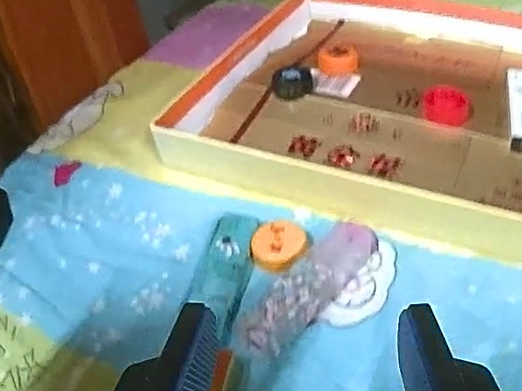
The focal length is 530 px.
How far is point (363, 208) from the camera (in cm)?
28.4
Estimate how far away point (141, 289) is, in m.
0.276
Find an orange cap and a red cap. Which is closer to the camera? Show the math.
Orange cap: pixel (279, 241), depth ≈ 27.9 cm
Red cap: pixel (442, 105), depth ≈ 34.2 cm
Depths: 27.9 < 34.2
Closer to the camera: orange cap
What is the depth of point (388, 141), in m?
0.338
